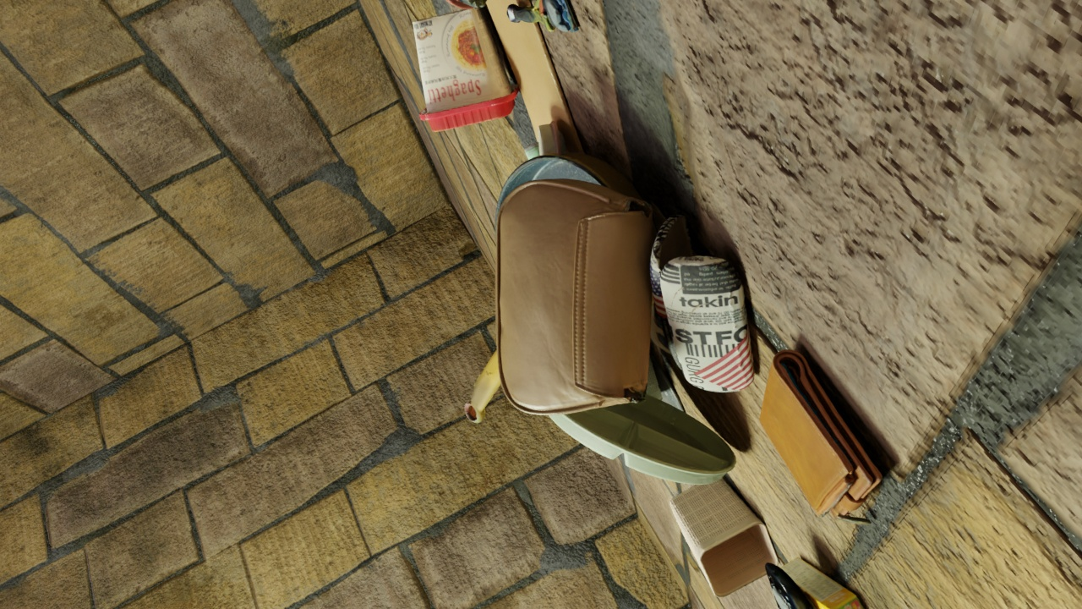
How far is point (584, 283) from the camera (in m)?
0.627
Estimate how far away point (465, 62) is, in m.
0.863
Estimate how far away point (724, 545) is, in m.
0.938
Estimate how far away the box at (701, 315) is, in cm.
64.4
